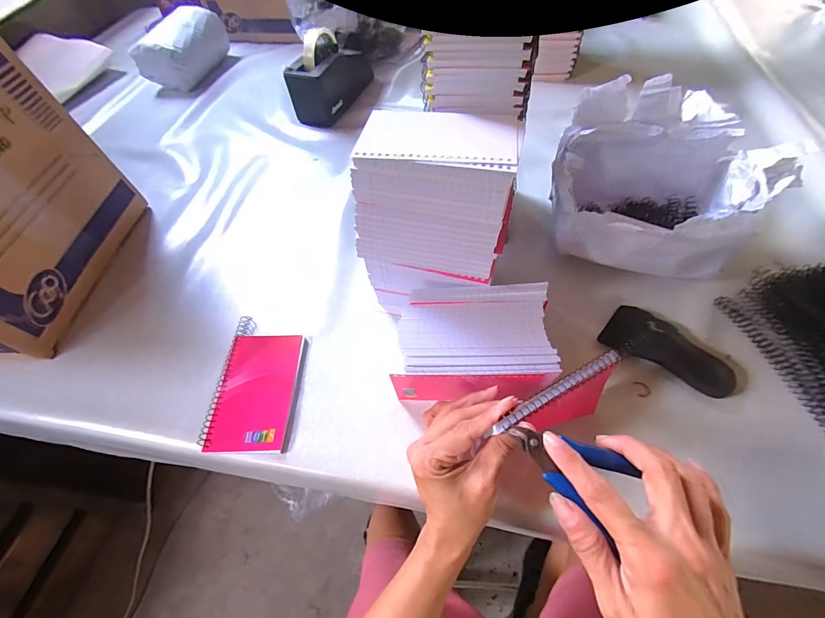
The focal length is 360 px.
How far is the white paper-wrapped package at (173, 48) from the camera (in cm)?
81.2
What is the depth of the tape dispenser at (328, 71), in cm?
67.6
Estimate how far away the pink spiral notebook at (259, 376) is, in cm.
39.8
